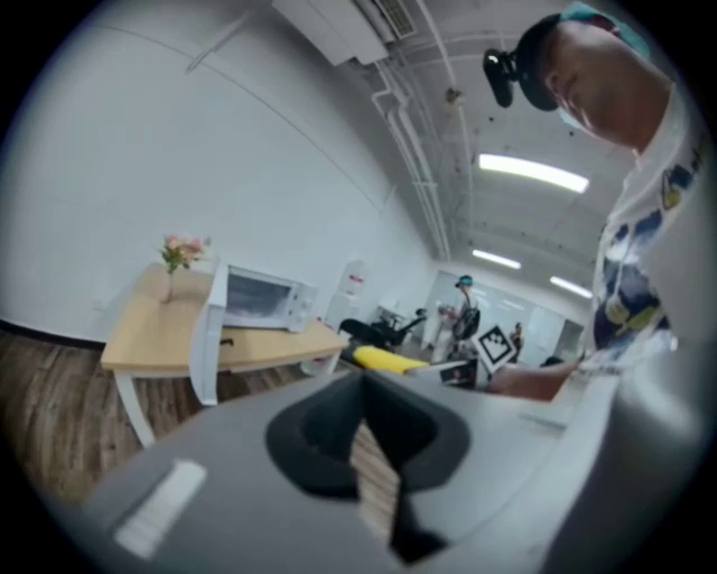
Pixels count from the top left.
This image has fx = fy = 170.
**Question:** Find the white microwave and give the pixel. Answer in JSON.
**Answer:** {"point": [260, 299]}

